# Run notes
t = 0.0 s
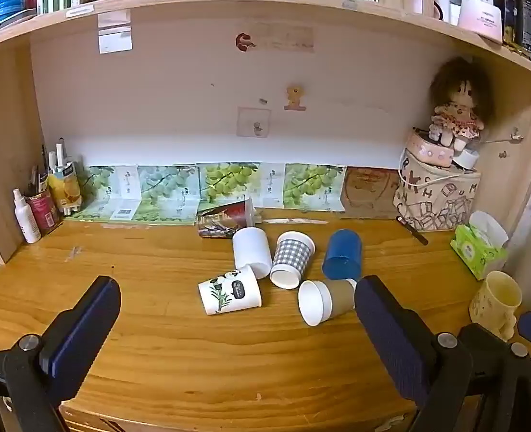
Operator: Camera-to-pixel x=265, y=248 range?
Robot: Relative to the camera, pixel x=265, y=248 sits at a depth of 53.5 centimeters.
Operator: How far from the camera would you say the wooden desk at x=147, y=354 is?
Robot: The distance from the camera to the wooden desk at x=147, y=354 is 37.8 centimeters.
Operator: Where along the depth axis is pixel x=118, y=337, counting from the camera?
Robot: From the viewpoint of this photo, pixel x=118, y=337 is 39.4 centimeters away.
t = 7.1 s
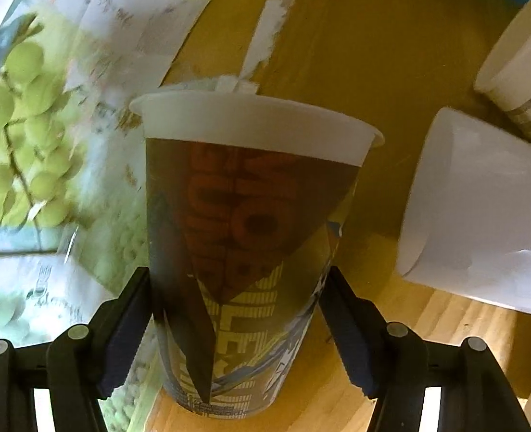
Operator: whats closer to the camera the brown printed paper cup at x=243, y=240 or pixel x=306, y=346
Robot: Looking at the brown printed paper cup at x=243, y=240 and pixel x=306, y=346, what sits nearer the lens is the brown printed paper cup at x=243, y=240.
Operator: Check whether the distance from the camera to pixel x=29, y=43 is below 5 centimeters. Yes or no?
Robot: no
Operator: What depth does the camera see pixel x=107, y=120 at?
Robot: The distance between the lens and pixel x=107, y=120 is 17.8 centimeters.
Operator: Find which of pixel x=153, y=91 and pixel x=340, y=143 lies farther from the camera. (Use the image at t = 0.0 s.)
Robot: As for pixel x=153, y=91 and pixel x=340, y=143, the farther away is pixel x=340, y=143.
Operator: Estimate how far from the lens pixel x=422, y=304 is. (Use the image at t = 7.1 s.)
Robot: From the lens, pixel x=422, y=304 is about 12.8 centimeters away.
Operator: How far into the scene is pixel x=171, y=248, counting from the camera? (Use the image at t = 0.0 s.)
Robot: Judging by eye, pixel x=171, y=248 is 58.3 centimeters from the camera.
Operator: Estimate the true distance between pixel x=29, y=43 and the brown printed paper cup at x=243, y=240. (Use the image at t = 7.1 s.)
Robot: The direct distance between pixel x=29, y=43 and the brown printed paper cup at x=243, y=240 works out to 15.4 centimeters.
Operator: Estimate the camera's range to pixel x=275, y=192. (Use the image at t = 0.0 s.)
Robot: Pixel x=275, y=192 is at a depth of 75.3 centimeters.
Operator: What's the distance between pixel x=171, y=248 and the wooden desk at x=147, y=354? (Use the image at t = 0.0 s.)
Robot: The estimated distance from the wooden desk at x=147, y=354 to pixel x=171, y=248 is 25.1 centimeters.
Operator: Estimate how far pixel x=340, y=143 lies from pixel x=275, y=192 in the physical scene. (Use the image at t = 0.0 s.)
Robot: From pixel x=275, y=192 to pixel x=340, y=143 it is 20.9 centimeters.
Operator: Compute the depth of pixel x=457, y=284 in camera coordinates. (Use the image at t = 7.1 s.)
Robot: Relative to the camera, pixel x=457, y=284 sits at a depth of 8.7 centimeters.
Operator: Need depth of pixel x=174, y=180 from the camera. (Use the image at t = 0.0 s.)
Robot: The range from the camera to pixel x=174, y=180 is 71.1 centimeters.
